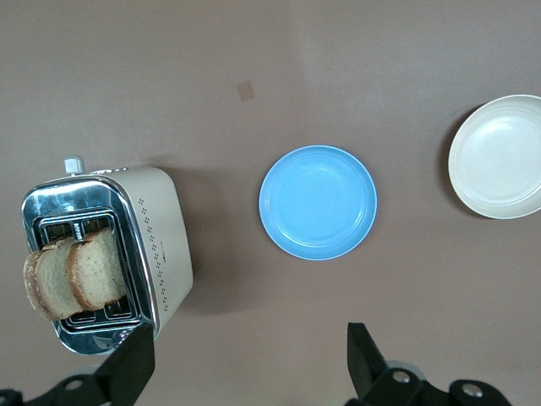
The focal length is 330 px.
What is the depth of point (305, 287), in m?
0.608
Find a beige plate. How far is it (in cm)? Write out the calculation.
Position in the image: (498, 156)
Edges: (494, 100), (494, 218)
Size in the image = 218 - 100 = 118 px
Real size: about 19.4 cm
Depth = focal length * real size / size in the image = 330 * 19.4 / 118 = 54.3 cm
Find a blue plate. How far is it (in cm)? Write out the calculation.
Position in the image: (319, 200)
Edges: (259, 202), (377, 202)
Size in the image = 377 - 259 = 118 px
Real size: about 20.0 cm
Depth = focal length * real size / size in the image = 330 * 20.0 / 118 = 55.9 cm
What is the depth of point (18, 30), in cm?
55.3
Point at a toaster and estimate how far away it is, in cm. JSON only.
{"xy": [156, 246], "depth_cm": 46.5}
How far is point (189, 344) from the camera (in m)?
0.646
